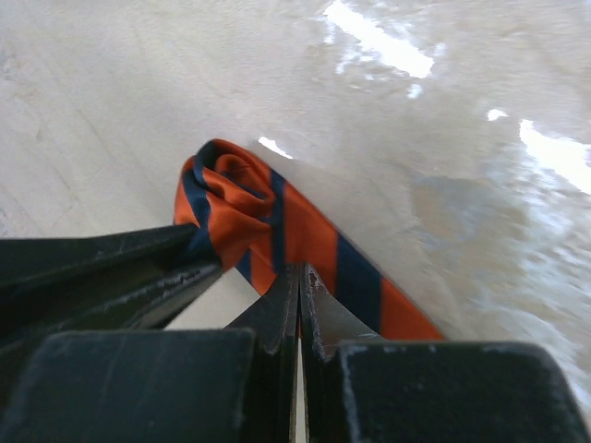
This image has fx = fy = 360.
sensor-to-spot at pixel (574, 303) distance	0.124 m
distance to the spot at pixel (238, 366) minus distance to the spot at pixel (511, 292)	-0.098 m
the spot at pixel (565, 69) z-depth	0.113 m
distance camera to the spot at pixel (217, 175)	0.130 m
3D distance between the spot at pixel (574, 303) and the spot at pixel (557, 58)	0.081 m
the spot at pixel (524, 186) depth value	0.123 m
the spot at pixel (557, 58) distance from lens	0.113 m
